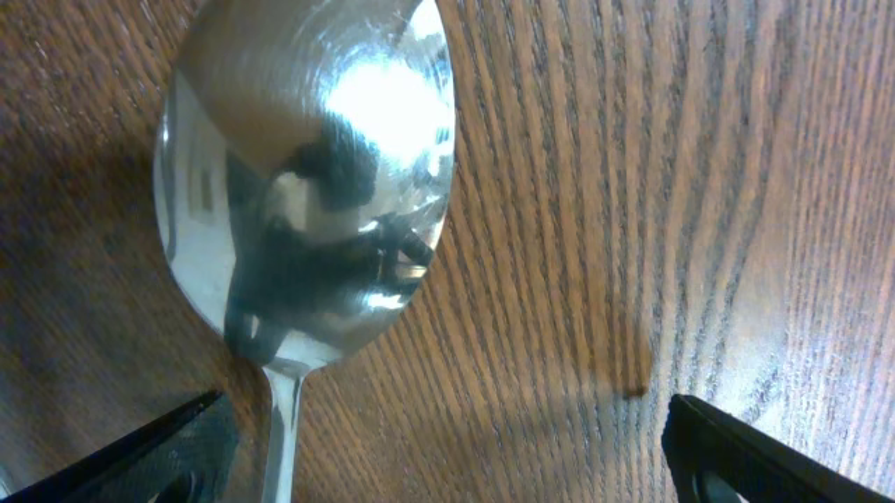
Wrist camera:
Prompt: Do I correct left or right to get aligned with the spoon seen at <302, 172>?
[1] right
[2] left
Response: 2

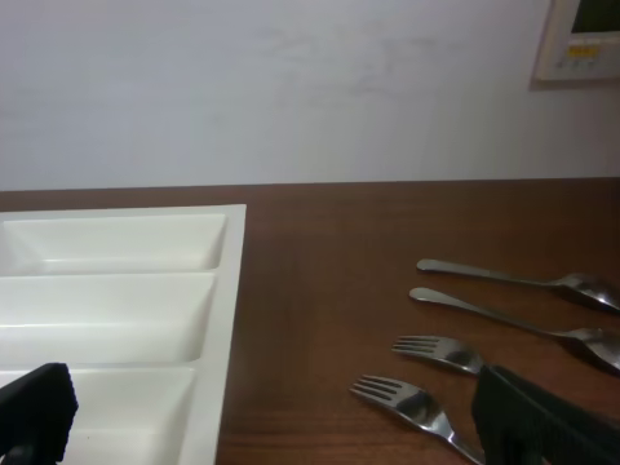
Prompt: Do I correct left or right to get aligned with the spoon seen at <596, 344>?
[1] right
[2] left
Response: 1

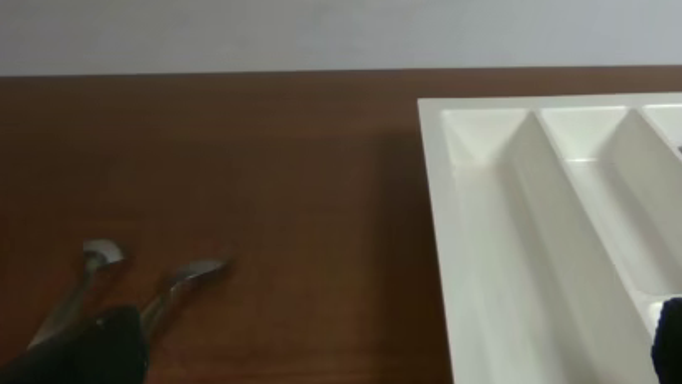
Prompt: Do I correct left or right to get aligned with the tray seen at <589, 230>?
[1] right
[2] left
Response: 1

